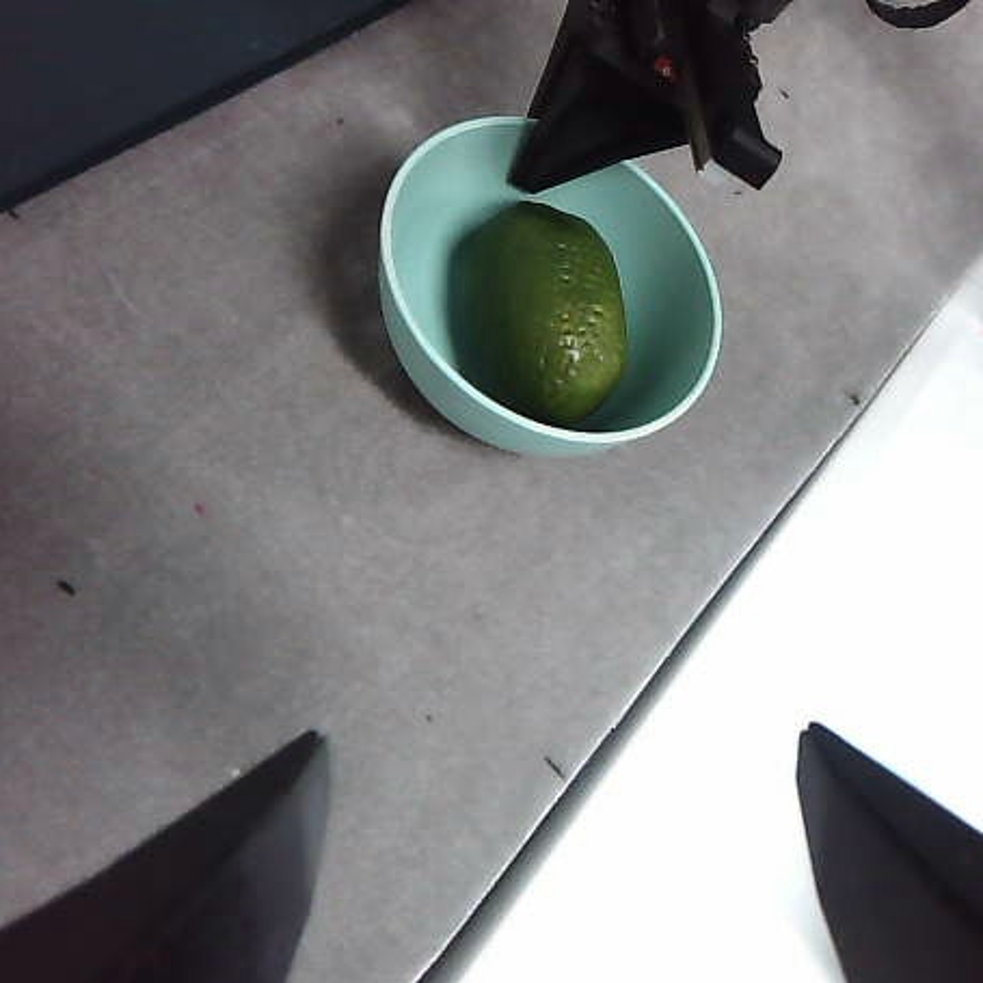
[request] In the image from the wrist camera, what shift lines the gripper up on the teal bowl at (448, 189) in centimetres? Digits only. Positive means right and up.
[reply] -4.2, 5.9
[request] How far forward until the jaws are level with the teal bowl at (448, 189) in centimetres? Digits only.
[reply] 25.1
